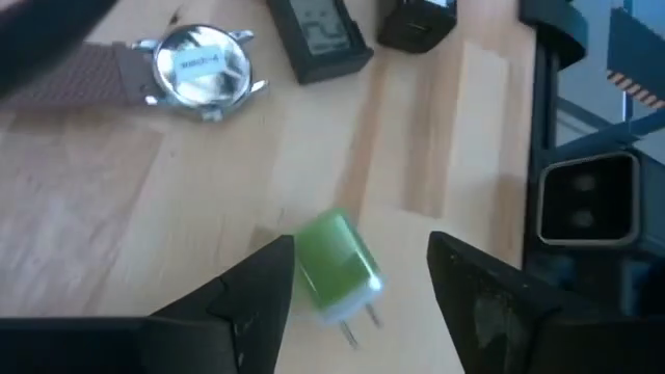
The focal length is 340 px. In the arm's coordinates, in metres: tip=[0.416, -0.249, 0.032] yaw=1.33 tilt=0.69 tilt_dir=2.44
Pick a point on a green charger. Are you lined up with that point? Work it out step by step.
Green charger: at (335, 264)
Spot straight below the gripper: (359, 250)
Offset right in the picture ≈ -0.008 m
Offset up in the picture ≈ -0.005 m
Picture right, in the arm's axes = (cos(yaw), sin(yaw)) = (cos(1.33), sin(1.33)) = (0.238, 0.971)
Picture up, in the arm's axes = (-sin(yaw), cos(yaw)) = (-0.971, 0.238)
Move = offset right * picture right + offset up * picture up = -0.008 * (0.238, 0.971) + (-0.005) * (-0.971, 0.238) = (0.003, -0.009) m
Target = tip + move = (0.416, -0.249) + (0.003, -0.009) = (0.419, -0.258) m
Length of the move = sqrt(0.003^2 + (-0.009)^2) = 0.009 m
Lined up (within 0.02 m)? 0.009 < 0.02, so yes
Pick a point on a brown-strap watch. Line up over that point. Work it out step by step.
Brown-strap watch: at (198, 67)
Spot straight below the gripper: (359, 250)
Offset right in the picture ≈ -0.058 m
Offset up in the picture ≈ 0.069 m
Picture right, in the arm's axes = (cos(yaw), sin(yaw)) = (cos(1.33), sin(1.33)) = (0.238, 0.971)
Picture up, in the arm's axes = (-sin(yaw), cos(yaw)) = (-0.971, 0.238)
Move = offset right * picture right + offset up * picture up = -0.058 * (0.238, 0.971) + 0.069 * (-0.971, 0.238) = (-0.081, -0.040) m
Target = tip + move = (0.416, -0.249) + (-0.081, -0.040) = (0.335, -0.289) m
Length of the move = sqrt((-0.081)^2 + (-0.040)^2) = 0.090 m
Lined up already (within 0.02 m)? 0.090 >= 0.02, so no
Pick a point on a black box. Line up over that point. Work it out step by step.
Black box: at (416, 24)
Spot straight below the gripper: (359, 250)
Offset right in the picture ≈ 0.033 m
Offset up in the picture ≈ 0.104 m
Picture right, in the arm's axes = (cos(yaw), sin(yaw)) = (cos(1.33), sin(1.33)) = (0.238, 0.971)
Picture up, in the arm's axes = (-sin(yaw), cos(yaw)) = (-0.971, 0.238)
Move = offset right * picture right + offset up * picture up = 0.033 * (0.238, 0.971) + 0.104 * (-0.971, 0.238) = (-0.093, 0.057) m
Target = tip + move = (0.416, -0.249) + (-0.093, 0.057) = (0.323, -0.192) m
Length of the move = sqrt((-0.093)^2 + 0.057^2) = 0.109 m
Lined up already (within 0.02 m)? 0.109 >= 0.02, so no
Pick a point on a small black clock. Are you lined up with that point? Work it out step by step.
Small black clock: at (323, 32)
Spot straight below the gripper: (359, 250)
Offset right in the picture ≈ -0.008 m
Offset up in the picture ≈ 0.097 m
Picture right, in the arm's axes = (cos(yaw), sin(yaw)) = (cos(1.33), sin(1.33)) = (0.238, 0.971)
Picture up, in the arm's axes = (-sin(yaw), cos(yaw)) = (-0.971, 0.238)
Move = offset right * picture right + offset up * picture up = -0.008 * (0.238, 0.971) + 0.097 * (-0.971, 0.238) = (-0.096, 0.015) m
Target = tip + move = (0.416, -0.249) + (-0.096, 0.015) = (0.320, -0.234) m
Length of the move = sqrt((-0.096)^2 + 0.015^2) = 0.097 m
Lined up (within 0.02 m)? 0.097 >= 0.02, so no
